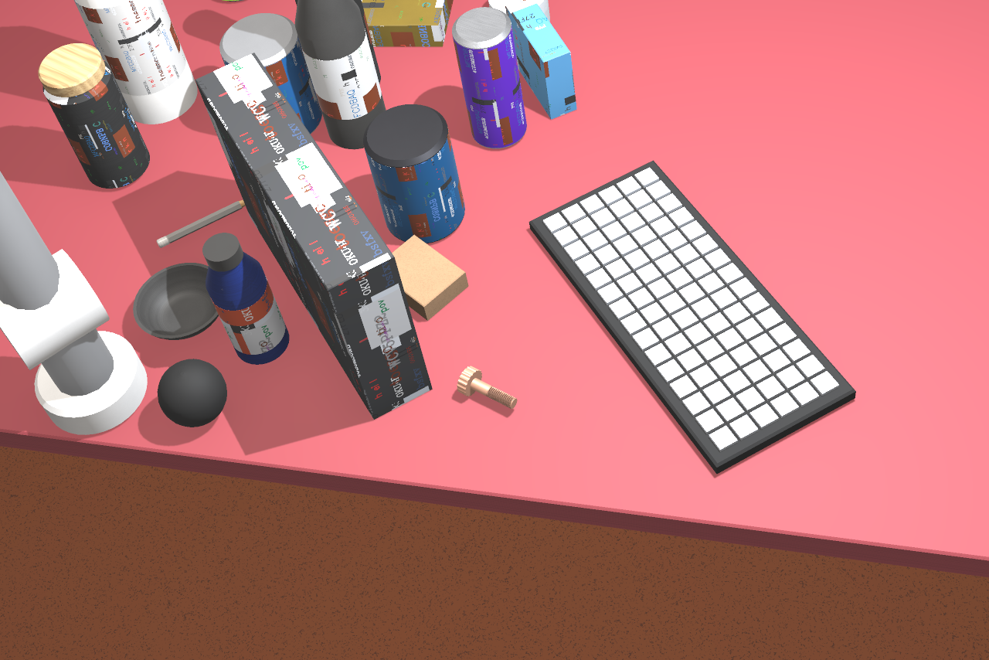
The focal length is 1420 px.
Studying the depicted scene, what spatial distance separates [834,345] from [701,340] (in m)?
0.110

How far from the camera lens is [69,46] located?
1.297 m

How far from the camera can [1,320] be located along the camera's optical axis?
1.094 m

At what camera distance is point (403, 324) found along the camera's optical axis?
110.9 centimetres

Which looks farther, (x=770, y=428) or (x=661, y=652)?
(x=661, y=652)

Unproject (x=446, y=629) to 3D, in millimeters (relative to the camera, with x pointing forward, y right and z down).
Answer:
(1883, -63, 396)

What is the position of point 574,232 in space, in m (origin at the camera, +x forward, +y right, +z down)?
(1.253, 0.070, -0.086)

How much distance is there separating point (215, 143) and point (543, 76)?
1.093ft

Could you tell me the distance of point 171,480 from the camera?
207.8cm

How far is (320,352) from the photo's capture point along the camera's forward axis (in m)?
1.227

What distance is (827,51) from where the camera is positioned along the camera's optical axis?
1365 mm

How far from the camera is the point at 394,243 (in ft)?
4.234

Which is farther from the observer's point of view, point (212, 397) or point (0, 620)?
point (0, 620)

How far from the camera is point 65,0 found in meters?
1.560

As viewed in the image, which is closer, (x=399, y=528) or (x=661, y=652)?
(x=661, y=652)

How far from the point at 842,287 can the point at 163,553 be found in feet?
3.818

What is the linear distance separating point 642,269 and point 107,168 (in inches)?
20.47
